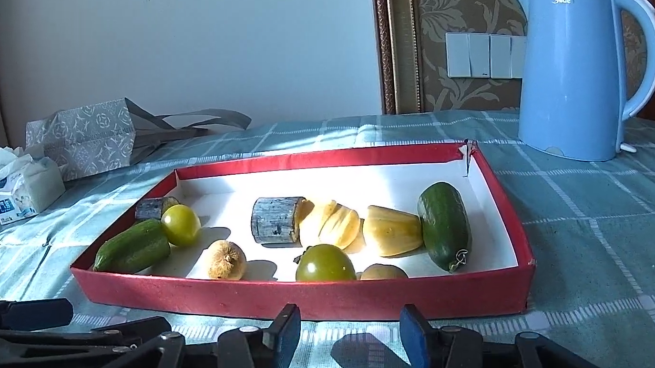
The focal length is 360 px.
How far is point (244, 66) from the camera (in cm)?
67.5
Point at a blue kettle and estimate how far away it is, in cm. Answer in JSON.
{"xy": [574, 104], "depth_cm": 35.1}
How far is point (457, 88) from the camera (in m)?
0.64
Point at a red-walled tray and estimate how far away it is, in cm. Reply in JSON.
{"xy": [492, 291], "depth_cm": 17.0}
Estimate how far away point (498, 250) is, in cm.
22.6
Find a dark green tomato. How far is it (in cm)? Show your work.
Pixel: (323, 263)
Opposite edges: (298, 263), (351, 262)
Span in the image = sqrt((351 - 298)^2 + (263 - 262)^2) = 53 px
True span ≈ 2.9 cm
Depth = focal length * true span / span in the image = 360 * 2.9 / 53 = 19.7 cm
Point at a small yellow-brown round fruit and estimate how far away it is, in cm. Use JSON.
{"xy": [180, 222], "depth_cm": 25.7}
